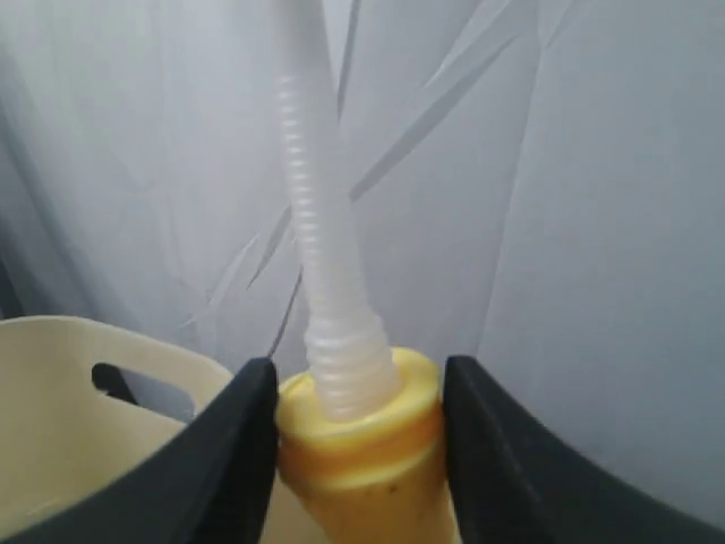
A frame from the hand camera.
[INFO] depth of the white ribbed tube seen at column 323, row 261 (cm): 10
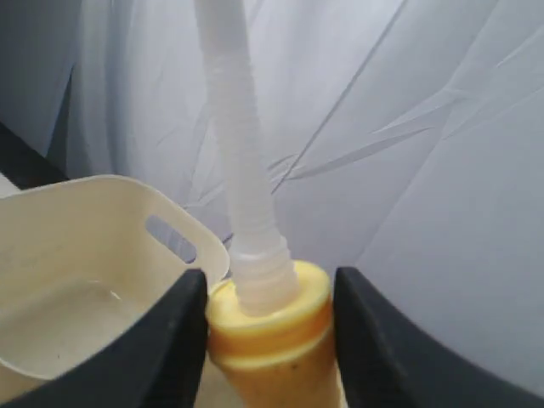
[INFO] depth of the ribbed white tube seen at column 242, row 170 (cm): 10
